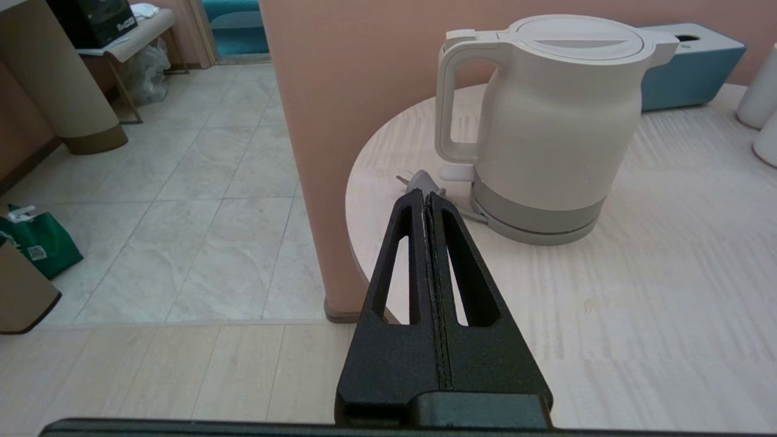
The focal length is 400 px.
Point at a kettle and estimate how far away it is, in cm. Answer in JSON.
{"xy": [547, 121], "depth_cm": 33.1}
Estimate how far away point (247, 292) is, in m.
1.300
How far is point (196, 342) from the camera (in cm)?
117.7
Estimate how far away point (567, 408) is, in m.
0.288
